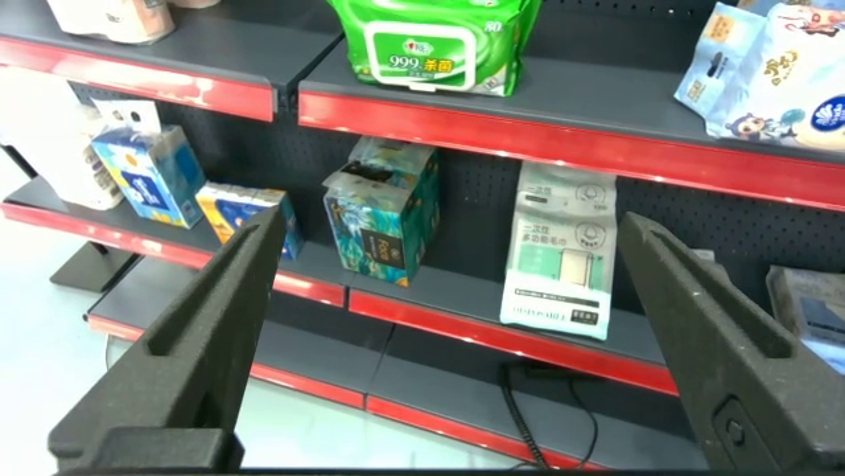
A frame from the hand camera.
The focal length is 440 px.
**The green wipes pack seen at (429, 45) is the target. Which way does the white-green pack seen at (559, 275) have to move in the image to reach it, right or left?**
Left.

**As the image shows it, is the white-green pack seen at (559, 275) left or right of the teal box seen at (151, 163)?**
Right.

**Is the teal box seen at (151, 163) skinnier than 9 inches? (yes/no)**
Yes.

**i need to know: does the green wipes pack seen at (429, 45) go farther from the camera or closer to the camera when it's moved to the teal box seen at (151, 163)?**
Farther.

